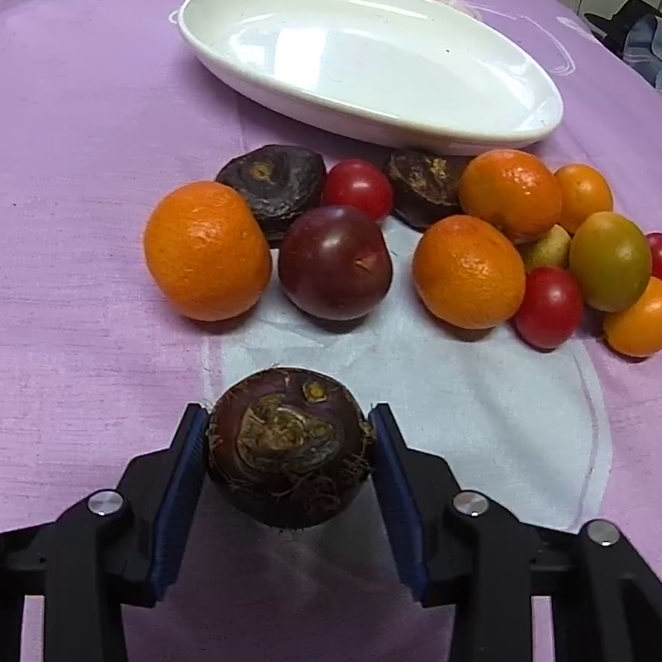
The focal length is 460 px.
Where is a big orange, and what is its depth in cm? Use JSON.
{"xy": [208, 256], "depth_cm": 13.1}
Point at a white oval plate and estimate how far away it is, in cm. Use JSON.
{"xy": [352, 58], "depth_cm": 27.7}
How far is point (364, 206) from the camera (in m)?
0.176
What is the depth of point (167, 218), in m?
0.133
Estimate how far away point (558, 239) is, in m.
0.173
